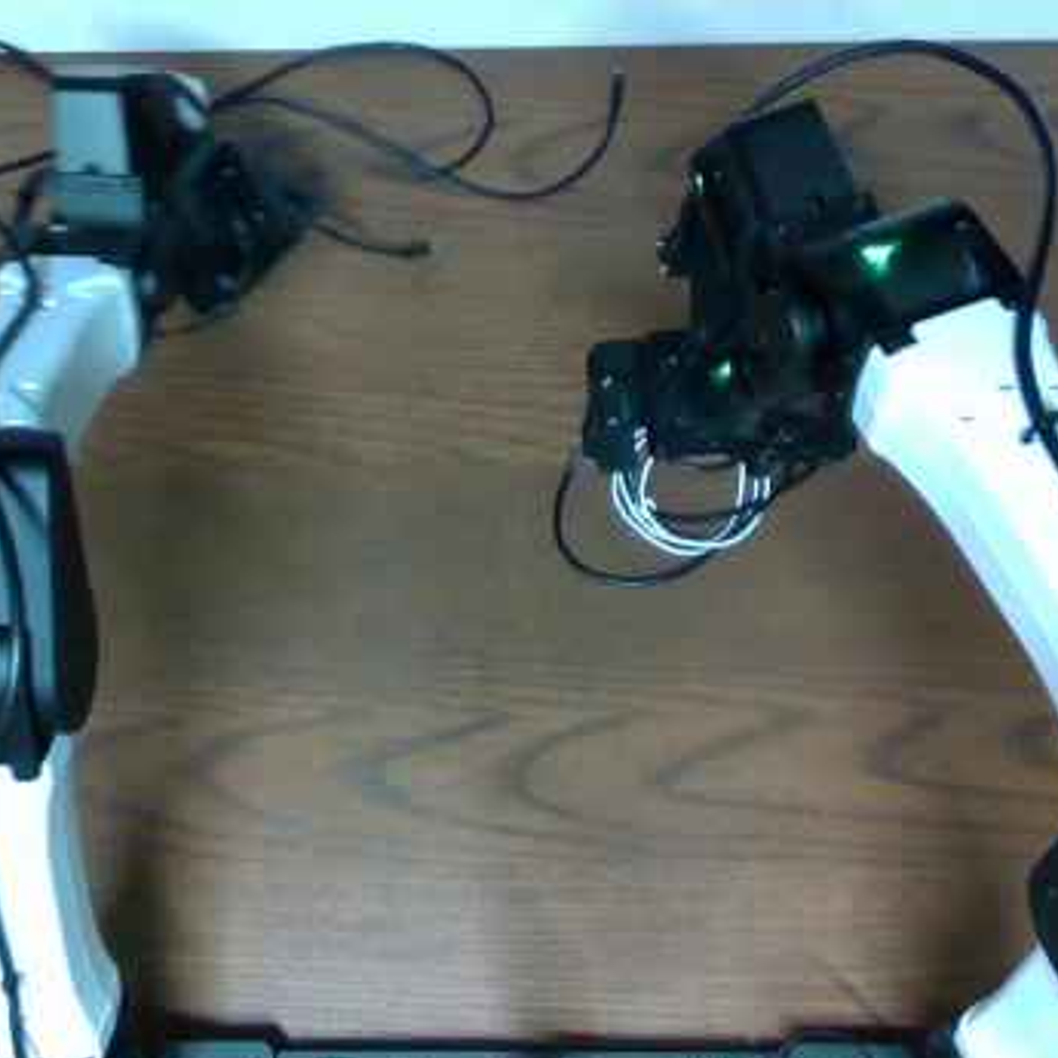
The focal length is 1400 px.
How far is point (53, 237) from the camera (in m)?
0.72
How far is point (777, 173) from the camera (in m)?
0.60
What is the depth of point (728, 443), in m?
0.71
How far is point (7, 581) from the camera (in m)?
0.54
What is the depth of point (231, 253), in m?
0.85
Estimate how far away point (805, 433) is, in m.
0.72
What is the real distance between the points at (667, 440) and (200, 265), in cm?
30.7
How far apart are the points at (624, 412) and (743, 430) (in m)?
0.06
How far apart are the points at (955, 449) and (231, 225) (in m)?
0.49
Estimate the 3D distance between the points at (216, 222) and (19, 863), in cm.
40.8
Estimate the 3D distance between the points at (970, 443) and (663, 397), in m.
0.22
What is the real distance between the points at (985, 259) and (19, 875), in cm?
46.9
